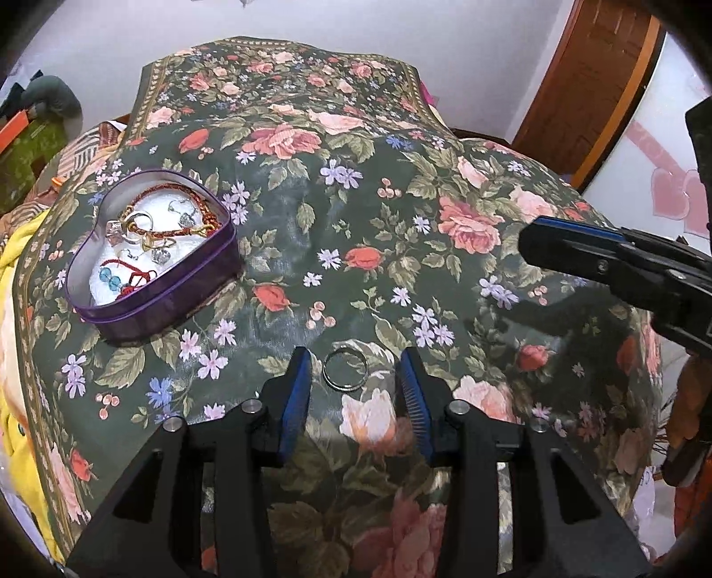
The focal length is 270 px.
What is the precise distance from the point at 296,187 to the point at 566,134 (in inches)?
80.25

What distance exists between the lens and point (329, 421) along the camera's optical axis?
10.9cm

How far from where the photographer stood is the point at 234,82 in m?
0.42

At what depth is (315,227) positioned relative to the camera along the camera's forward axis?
0.548 feet

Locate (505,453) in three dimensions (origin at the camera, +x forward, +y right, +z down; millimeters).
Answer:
(62, 45, 51)

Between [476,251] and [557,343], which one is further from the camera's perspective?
[476,251]

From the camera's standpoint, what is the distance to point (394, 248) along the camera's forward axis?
179 mm

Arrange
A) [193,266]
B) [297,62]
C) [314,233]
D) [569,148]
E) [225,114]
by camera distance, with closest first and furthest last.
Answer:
1. [193,266]
2. [314,233]
3. [225,114]
4. [297,62]
5. [569,148]

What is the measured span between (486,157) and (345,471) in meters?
0.30

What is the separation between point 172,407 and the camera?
93mm

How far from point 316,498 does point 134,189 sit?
0.656 ft

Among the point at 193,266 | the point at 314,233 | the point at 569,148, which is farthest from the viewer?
the point at 569,148

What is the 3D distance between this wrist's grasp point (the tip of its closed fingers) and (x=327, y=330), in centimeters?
2.0

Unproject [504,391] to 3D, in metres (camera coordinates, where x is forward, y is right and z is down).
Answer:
(0.133, 0.085, 0.060)

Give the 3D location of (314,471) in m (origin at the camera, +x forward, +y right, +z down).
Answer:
(0.093, -0.017, 0.076)

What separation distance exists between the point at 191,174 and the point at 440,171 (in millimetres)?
200

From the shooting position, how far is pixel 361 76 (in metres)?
0.55

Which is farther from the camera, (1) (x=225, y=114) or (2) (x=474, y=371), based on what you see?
(1) (x=225, y=114)

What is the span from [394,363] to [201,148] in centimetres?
20.5

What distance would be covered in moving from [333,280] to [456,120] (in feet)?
6.78

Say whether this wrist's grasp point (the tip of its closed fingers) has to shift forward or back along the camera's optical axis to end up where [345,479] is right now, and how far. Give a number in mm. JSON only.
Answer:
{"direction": "back", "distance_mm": 37}

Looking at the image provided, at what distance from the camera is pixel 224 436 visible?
0.06 metres

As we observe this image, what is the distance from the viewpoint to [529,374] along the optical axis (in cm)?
13.6

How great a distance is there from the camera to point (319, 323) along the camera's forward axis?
0.14m

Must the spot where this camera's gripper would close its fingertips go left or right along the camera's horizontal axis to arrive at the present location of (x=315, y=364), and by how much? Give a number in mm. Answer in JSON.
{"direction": "left", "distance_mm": 19}

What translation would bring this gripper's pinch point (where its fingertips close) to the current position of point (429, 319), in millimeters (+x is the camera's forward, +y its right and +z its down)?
(20, 41, -16)

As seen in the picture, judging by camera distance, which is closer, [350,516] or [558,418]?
[350,516]
